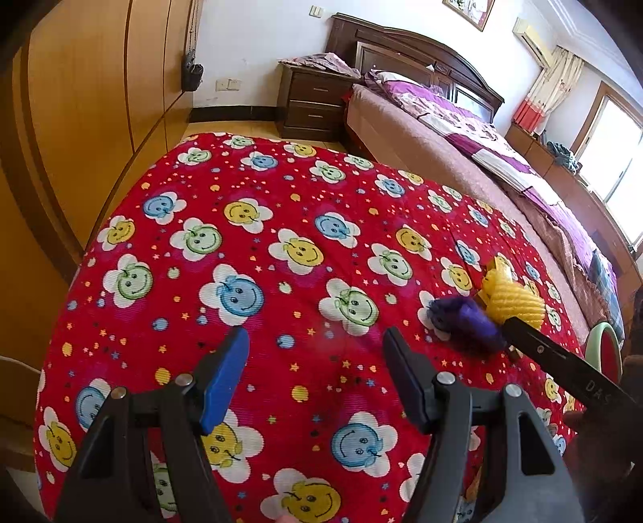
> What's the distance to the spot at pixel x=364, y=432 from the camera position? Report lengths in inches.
It's 4.3 inches away.
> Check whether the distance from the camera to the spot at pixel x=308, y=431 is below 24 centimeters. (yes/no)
yes
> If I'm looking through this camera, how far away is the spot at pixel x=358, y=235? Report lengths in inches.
Roughly 7.9 inches.
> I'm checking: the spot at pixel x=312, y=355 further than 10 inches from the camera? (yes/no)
no
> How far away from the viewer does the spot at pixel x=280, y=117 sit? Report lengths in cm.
The camera is 146.0 centimeters from the spot at pixel x=280, y=117.
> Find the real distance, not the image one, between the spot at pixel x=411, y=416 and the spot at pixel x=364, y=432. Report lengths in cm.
They're about 5.7 centimeters apart.
